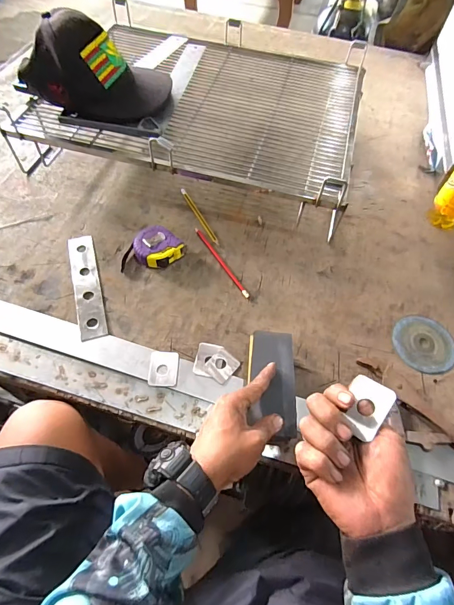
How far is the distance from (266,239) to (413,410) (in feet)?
1.16

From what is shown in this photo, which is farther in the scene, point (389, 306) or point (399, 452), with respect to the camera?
point (389, 306)

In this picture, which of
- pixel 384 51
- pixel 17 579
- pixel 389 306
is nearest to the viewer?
pixel 17 579

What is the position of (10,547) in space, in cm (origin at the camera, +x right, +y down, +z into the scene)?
(-22.0, 24.9, 36.3)

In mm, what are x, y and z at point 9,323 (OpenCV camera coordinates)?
(-323, 32, 530)

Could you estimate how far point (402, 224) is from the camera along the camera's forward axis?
2.213ft

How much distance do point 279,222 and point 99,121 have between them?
0.36 m

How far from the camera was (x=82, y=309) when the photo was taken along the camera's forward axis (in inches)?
21.47

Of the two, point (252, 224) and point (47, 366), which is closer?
point (47, 366)

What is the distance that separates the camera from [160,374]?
49.7 cm

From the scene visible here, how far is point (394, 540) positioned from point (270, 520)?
1.148 feet

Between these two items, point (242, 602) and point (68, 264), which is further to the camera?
point (68, 264)

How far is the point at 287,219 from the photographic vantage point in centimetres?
66.2

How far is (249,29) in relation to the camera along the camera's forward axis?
3.445 ft

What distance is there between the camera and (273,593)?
0.44 meters

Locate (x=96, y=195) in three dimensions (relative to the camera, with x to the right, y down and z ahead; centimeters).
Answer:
(-24.7, -20.2, 67.7)

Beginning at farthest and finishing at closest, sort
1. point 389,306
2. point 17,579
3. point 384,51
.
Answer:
point 384,51
point 389,306
point 17,579

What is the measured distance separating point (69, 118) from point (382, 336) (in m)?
0.64

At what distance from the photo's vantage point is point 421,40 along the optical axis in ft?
3.49

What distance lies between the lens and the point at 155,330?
541mm

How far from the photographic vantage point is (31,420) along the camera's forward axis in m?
0.42

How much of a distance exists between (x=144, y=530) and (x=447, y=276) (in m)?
0.60

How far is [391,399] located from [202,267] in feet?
1.20
